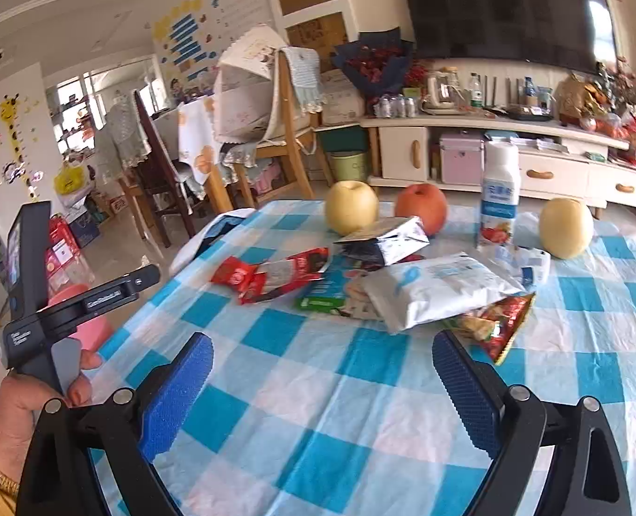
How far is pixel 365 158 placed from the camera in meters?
1.554

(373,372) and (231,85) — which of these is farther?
(231,85)

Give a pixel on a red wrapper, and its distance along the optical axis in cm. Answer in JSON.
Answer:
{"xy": [235, 272], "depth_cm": 36.7}

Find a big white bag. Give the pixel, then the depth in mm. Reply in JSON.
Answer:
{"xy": [435, 286], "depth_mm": 230}

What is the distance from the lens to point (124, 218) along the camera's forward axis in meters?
2.715

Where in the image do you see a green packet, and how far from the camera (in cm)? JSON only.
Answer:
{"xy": [323, 304], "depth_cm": 29.5}

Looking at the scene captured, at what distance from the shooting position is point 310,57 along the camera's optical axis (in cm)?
127.3

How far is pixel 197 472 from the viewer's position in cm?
17.0

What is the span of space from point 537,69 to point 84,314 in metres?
1.865

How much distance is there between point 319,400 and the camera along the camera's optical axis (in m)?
0.218

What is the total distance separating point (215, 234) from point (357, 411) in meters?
0.428

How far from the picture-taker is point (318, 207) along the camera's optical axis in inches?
21.14

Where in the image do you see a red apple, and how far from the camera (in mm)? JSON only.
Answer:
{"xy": [421, 206], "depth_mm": 350}

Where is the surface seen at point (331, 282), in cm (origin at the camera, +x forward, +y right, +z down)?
(31.2, 1.5, 2.7)

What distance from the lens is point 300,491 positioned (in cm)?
15.4

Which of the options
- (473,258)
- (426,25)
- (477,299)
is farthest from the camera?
(426,25)

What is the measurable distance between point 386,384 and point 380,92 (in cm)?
145.7

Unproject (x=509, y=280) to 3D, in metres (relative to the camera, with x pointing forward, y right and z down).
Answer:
(0.230, 0.182, 0.022)

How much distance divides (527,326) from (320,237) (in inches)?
12.36

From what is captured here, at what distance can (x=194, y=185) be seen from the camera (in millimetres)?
1417

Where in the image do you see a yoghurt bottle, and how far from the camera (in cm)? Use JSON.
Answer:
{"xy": [501, 195], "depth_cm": 27.7}
